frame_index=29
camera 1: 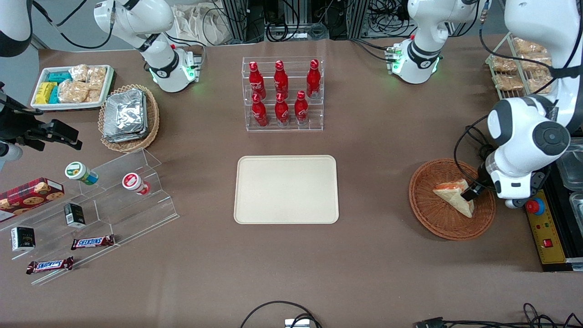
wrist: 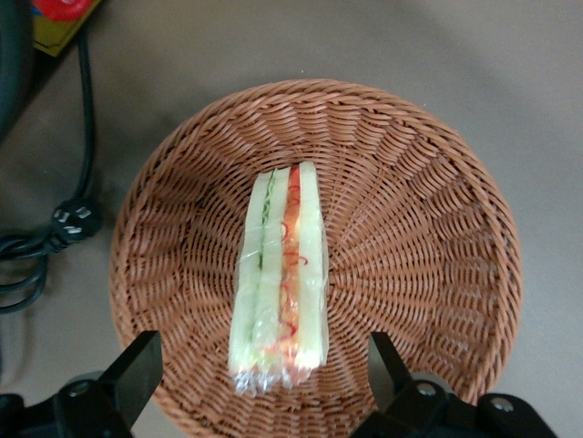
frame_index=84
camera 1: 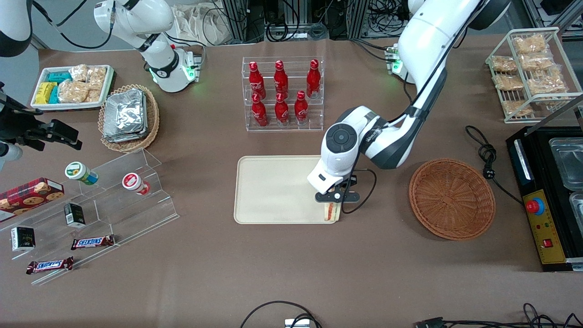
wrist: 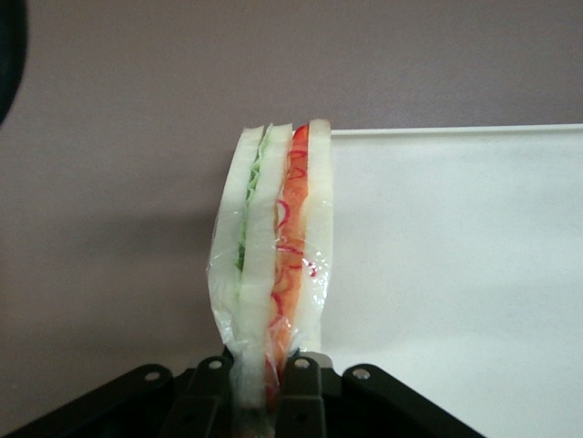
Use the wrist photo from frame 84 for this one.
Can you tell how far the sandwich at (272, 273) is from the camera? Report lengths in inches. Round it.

The camera is 5 inches from the sandwich at (272, 273).

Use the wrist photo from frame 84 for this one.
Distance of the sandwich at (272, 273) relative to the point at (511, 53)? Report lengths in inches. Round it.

I'd say 9 inches.

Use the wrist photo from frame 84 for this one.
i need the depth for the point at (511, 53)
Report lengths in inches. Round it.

Roughly 9 inches from the viewpoint.

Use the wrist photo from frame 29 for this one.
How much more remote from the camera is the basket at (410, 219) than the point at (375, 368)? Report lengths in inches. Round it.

Around 6 inches, I think.

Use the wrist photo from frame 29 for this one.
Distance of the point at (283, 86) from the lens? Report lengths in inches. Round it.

Somewhere near 9 inches.

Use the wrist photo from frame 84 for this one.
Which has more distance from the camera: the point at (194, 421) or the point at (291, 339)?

It would be the point at (291, 339).

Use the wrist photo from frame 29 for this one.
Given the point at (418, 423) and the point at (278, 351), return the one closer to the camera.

Should be the point at (418, 423).

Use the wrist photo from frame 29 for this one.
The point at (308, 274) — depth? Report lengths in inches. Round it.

8 inches from the camera.

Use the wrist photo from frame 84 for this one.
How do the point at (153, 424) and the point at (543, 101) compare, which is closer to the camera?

I'd say the point at (153, 424).

